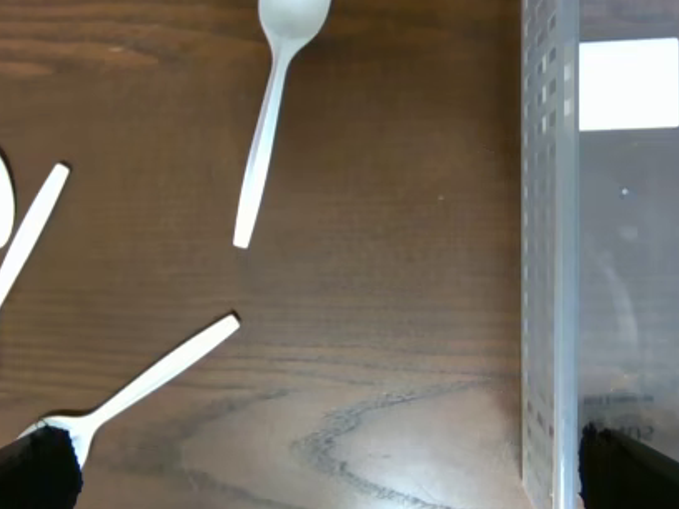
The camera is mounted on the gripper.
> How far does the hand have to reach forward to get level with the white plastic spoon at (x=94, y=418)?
16.4 cm.
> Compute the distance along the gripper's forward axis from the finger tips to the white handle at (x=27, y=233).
20.8 cm.
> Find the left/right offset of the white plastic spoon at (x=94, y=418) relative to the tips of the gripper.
Left 12.8 cm.
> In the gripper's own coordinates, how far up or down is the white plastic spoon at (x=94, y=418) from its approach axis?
Down 13.8 cm.
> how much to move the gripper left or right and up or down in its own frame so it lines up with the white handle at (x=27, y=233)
Left 16.5 cm; down 4.4 cm.
